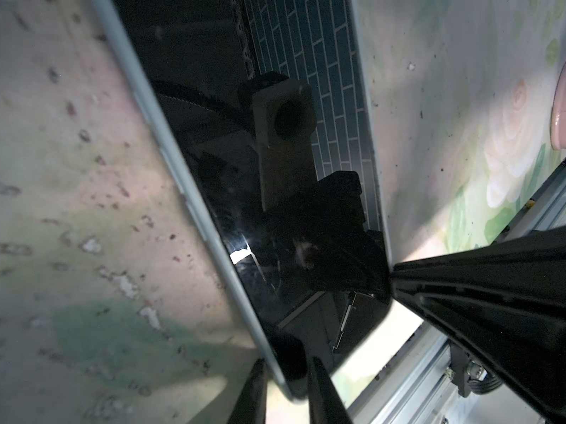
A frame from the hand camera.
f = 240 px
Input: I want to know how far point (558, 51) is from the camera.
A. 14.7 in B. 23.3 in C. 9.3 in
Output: C
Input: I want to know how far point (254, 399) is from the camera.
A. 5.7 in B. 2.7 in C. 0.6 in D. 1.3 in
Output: B
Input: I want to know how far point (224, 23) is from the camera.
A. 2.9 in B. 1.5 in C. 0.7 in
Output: A
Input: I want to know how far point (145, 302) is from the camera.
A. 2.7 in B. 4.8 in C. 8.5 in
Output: A
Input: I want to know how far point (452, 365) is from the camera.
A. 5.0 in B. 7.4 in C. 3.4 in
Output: B
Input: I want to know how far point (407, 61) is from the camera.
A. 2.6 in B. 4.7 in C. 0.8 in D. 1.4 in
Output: B
